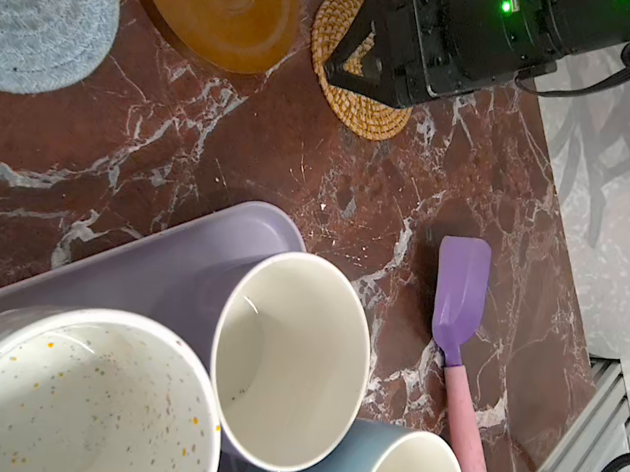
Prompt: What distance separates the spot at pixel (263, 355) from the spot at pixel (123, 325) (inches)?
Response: That's roughly 5.5 in.

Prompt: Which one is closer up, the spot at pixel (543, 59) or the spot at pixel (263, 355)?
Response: The spot at pixel (543, 59) is nearer.

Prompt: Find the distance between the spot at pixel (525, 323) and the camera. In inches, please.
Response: Roughly 20.5 in.

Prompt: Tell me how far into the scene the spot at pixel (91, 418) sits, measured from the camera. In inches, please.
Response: Looks like 9.8 in.

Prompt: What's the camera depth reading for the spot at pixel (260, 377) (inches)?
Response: Roughly 11.8 in.

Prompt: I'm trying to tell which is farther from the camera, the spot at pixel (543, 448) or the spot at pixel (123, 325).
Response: The farther one is the spot at pixel (543, 448).

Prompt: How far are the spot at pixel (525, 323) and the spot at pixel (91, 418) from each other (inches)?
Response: Roughly 16.5 in.

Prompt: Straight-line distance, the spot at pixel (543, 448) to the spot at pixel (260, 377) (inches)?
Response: I'd say 14.7 in.

